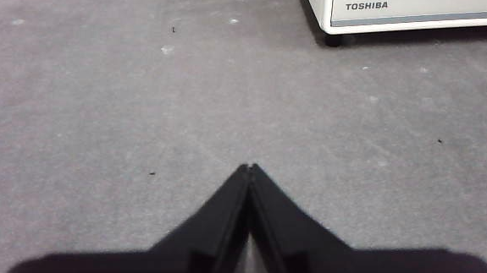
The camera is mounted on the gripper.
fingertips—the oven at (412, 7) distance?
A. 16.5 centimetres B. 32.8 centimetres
B

